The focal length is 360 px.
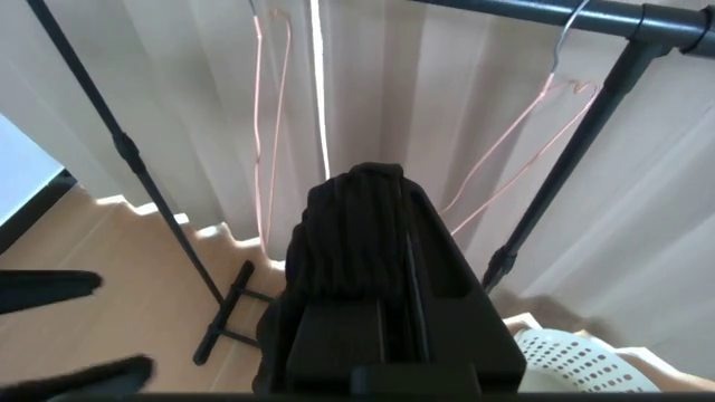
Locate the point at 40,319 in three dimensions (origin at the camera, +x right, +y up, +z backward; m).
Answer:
(-1.188, -0.450, -1.360)

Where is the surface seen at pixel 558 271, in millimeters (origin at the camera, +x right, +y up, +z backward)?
(559, -197, -1006)

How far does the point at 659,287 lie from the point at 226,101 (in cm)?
116.6

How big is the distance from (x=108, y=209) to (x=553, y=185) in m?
1.875

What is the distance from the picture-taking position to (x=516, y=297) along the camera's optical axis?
3.885 ft

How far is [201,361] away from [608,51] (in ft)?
4.567

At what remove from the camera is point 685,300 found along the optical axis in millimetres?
928

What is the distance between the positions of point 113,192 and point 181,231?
864 millimetres

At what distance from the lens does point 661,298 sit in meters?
0.950

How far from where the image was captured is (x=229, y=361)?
4.176 ft

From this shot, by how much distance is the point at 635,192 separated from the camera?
714 millimetres

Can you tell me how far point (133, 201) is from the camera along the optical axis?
5.333ft

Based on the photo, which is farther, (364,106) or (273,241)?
(273,241)

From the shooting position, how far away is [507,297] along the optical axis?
1206 mm

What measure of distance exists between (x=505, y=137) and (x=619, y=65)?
409mm

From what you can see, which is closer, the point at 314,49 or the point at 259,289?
the point at 314,49

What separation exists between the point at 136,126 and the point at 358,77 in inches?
30.29

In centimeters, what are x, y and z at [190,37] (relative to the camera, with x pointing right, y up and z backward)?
(-35.5, 35.1, -78.0)

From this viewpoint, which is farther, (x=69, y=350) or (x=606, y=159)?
(x=69, y=350)

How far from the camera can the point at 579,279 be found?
101.6 cm

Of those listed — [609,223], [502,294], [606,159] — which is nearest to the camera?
[606,159]

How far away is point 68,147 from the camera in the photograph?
1381mm

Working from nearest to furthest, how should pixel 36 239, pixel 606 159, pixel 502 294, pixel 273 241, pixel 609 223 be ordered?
pixel 606 159 → pixel 609 223 → pixel 502 294 → pixel 273 241 → pixel 36 239
